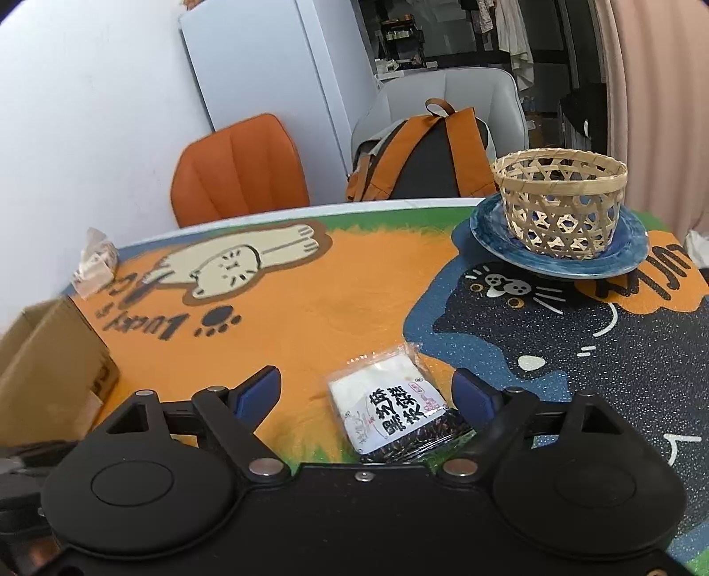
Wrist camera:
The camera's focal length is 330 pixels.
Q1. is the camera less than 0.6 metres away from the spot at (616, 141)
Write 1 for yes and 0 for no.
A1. 0

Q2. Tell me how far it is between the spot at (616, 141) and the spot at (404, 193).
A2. 1.099 metres

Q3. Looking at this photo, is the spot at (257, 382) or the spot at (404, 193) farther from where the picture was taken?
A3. the spot at (404, 193)

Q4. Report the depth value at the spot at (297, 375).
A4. 0.219 metres

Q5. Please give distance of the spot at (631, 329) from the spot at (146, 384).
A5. 0.392 metres

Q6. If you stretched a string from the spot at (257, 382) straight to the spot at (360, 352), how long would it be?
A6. 0.116 metres

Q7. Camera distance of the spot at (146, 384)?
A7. 0.245 metres

